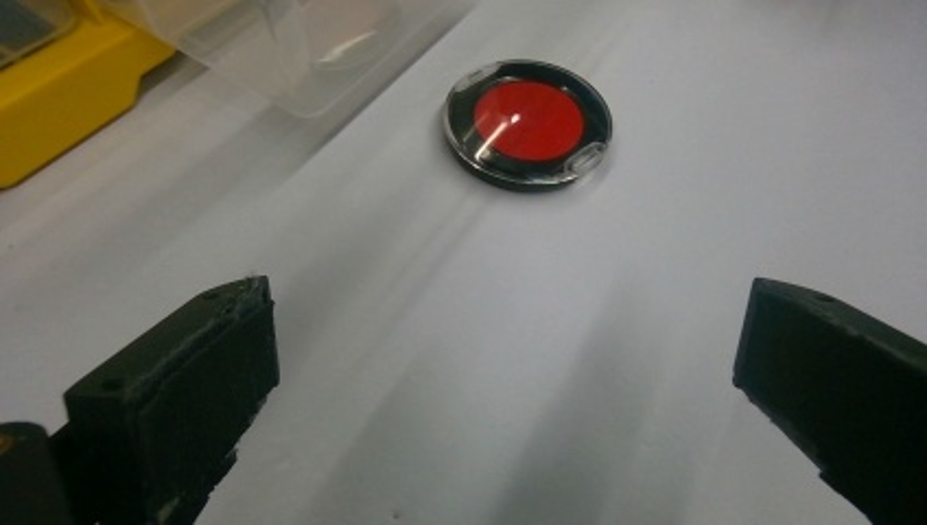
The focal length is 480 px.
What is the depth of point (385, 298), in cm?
14.7
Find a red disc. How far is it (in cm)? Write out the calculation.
Position in the image: (525, 114)
Opposite edges: (475, 121), (582, 121)
Span in the image = 582 − 475 = 107 px
Real span ≈ 4.1 cm
Depth = focal length × real span ÷ span in the image = 480 × 4.1 ÷ 107 = 18.4 cm
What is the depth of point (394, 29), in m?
0.216
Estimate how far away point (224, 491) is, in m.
0.118
